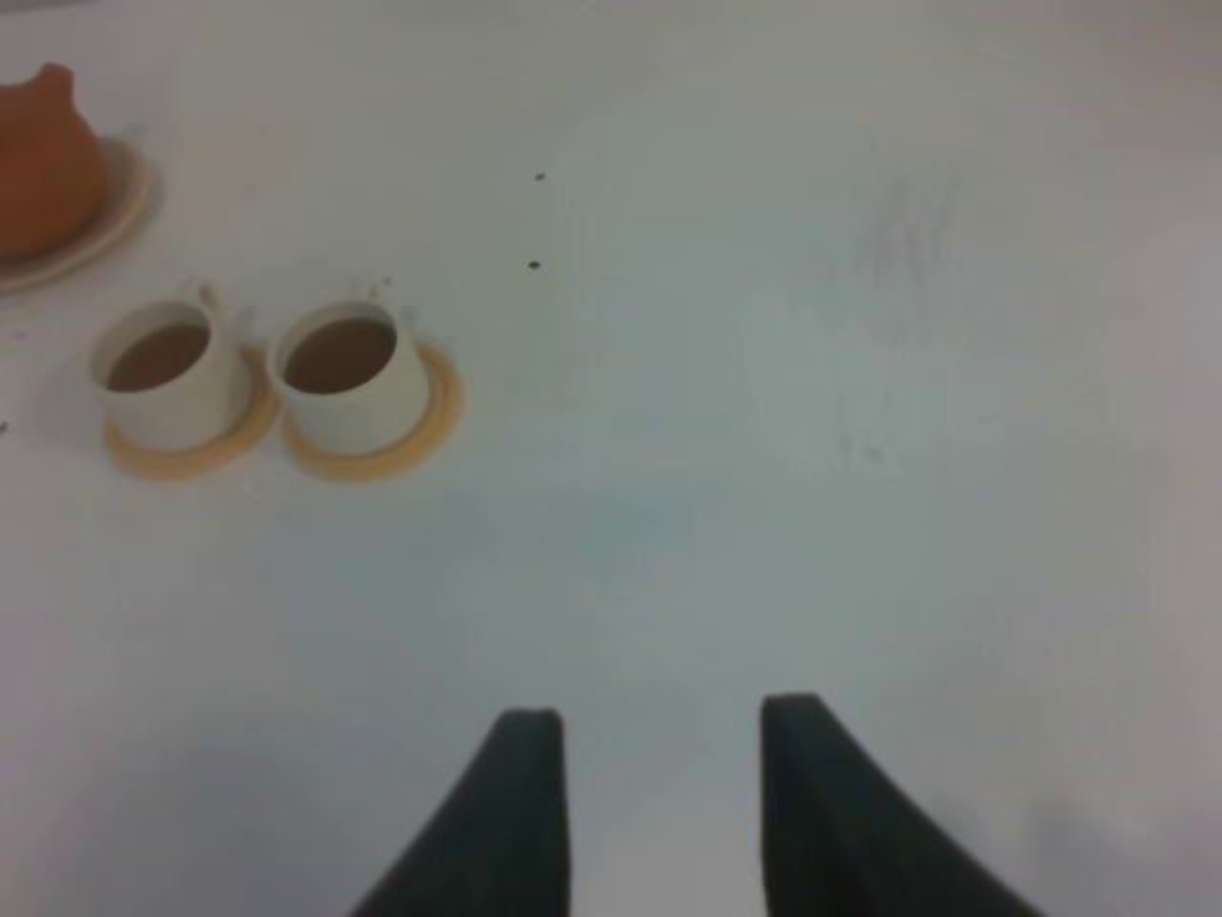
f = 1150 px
Which border of the image, right or left, is farther from the teapot?
(A) right
(B) left
Answer: (A)
To push the teapot off the farther of the photo's left and right edges, which side of it do I poke, right or left?
(A) left
(B) right
Answer: (A)
